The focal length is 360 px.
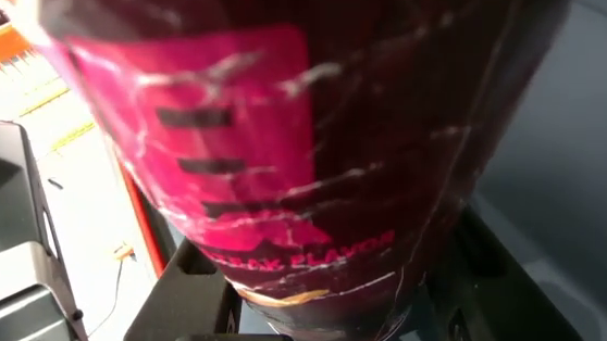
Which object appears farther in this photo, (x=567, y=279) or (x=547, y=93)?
(x=547, y=93)

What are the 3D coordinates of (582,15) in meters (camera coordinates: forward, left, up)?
(0.223, -0.177, 0.098)

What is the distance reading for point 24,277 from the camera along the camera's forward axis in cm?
29.0

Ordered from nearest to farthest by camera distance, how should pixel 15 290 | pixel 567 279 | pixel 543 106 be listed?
1. pixel 567 279
2. pixel 543 106
3. pixel 15 290

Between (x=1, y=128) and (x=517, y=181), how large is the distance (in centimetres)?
51.7

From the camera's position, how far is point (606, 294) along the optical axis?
0.14m

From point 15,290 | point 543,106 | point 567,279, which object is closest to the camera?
point 567,279

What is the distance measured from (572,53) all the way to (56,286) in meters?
0.42

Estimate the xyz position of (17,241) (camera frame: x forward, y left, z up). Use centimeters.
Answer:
(32.1, 26.0, -6.5)

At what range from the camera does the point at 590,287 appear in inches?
5.54

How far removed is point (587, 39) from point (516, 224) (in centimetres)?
13.9

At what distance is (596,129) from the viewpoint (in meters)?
0.18

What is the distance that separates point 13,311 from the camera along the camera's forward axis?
281 mm

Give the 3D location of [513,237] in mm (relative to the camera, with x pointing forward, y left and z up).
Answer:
(156, -94, -30)

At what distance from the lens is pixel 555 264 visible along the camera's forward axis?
147 millimetres

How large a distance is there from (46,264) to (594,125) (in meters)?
0.41

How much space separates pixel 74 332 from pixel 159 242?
0.21 m

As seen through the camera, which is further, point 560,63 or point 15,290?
point 15,290

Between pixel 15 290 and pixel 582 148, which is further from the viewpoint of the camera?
pixel 15 290

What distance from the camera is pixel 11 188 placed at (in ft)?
1.18

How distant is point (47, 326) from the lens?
29.4cm

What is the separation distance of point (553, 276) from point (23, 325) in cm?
36.9

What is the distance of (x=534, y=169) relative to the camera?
172 millimetres
